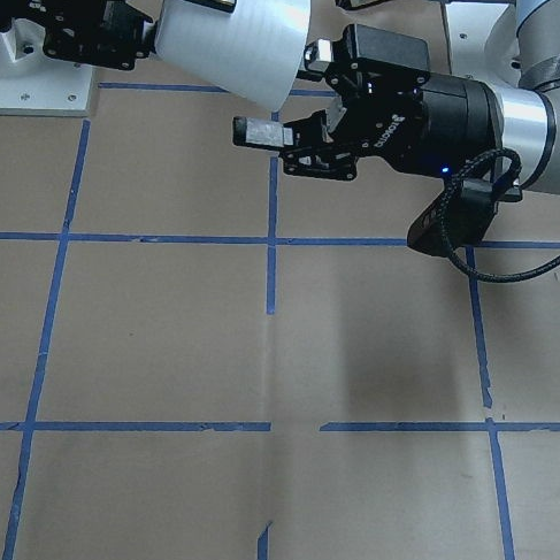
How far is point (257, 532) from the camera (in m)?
0.80
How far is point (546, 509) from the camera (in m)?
0.82
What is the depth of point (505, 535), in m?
0.81
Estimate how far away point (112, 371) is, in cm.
87.4
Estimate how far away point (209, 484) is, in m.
0.82
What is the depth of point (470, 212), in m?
0.54
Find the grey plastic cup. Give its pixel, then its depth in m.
(254, 52), 0.493 m
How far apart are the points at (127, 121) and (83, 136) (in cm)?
5.9
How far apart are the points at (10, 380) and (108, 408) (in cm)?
11.1
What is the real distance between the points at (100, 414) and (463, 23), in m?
0.74
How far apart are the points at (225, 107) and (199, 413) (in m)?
0.44
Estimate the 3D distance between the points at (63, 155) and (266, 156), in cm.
25.8
